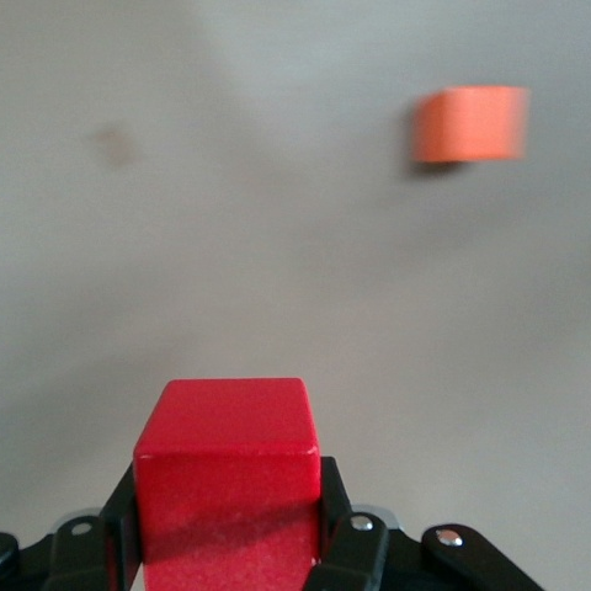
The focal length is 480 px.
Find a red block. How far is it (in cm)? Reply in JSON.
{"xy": [227, 454], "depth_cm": 12.2}
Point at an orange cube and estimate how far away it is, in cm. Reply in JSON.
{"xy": [464, 123], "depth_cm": 33.0}
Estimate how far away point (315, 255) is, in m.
0.380
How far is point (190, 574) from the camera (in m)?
0.129
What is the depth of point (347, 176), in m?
0.370
